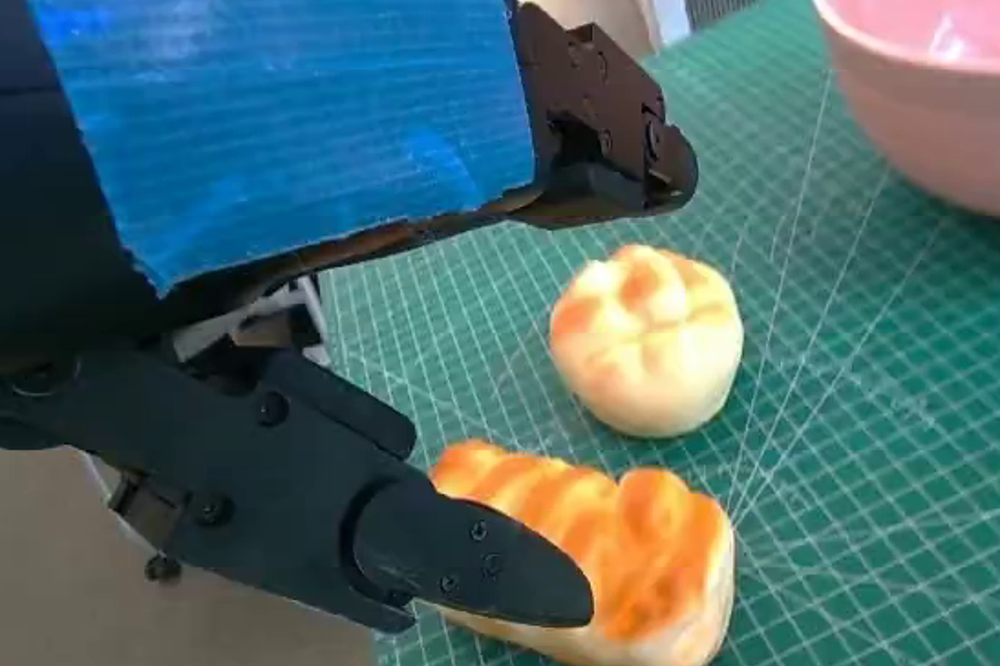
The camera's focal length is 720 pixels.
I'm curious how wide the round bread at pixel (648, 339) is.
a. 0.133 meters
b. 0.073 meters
b.
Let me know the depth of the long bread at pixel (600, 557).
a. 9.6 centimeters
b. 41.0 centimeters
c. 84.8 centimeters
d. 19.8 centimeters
d.
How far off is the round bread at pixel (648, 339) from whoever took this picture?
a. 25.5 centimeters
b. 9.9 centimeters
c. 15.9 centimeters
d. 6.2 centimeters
a.
